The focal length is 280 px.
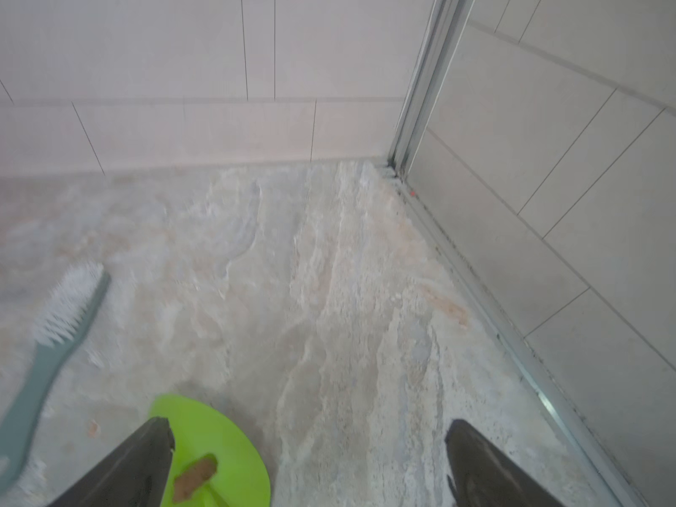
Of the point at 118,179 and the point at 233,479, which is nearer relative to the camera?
the point at 233,479

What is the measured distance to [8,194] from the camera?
304 millimetres

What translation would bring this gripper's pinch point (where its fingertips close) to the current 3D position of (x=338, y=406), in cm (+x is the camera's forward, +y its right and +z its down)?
(13.0, 1.0, 5.8)

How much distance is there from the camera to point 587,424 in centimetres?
27.4

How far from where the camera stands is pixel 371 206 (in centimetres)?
40.4

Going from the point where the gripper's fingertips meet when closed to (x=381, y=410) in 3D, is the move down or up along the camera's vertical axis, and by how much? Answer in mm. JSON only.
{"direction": "down", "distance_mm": 62}

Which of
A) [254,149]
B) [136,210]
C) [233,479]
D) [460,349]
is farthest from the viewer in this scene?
[254,149]

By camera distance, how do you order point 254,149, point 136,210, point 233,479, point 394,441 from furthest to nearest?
1. point 254,149
2. point 136,210
3. point 394,441
4. point 233,479

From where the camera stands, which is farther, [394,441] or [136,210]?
[136,210]

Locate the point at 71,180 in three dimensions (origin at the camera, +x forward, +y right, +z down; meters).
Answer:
(0.341, -0.351, -0.091)

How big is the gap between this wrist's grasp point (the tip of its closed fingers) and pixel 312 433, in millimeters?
135

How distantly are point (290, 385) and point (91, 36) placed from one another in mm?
403

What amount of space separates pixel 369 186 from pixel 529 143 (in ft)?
0.616

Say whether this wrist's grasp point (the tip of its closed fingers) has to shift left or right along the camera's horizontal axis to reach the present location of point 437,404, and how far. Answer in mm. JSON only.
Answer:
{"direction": "right", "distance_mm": 91}

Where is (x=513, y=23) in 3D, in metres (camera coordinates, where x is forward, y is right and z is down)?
(0.318, 0.172, -0.213)

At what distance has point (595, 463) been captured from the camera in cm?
24.7

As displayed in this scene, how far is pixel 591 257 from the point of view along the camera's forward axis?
10.60 inches

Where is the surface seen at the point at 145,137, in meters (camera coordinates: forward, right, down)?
(0.372, -0.267, -0.149)

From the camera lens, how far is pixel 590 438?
0.263 m

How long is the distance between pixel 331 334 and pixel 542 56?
30.7cm

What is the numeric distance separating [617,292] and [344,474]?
0.252 metres

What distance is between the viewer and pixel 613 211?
0.253 m

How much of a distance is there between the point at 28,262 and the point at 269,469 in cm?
30.1

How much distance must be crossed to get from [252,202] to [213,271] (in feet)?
0.383

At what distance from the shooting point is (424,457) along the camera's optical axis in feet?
0.690

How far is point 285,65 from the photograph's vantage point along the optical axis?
15.37 inches
